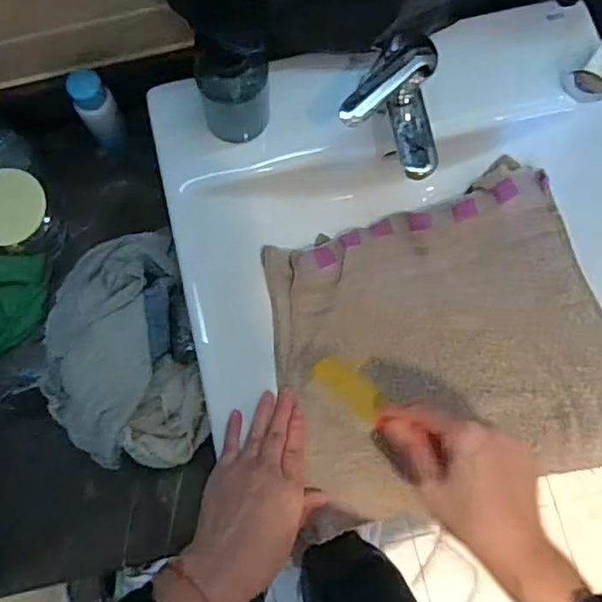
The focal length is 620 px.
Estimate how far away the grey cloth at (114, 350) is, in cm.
65.8
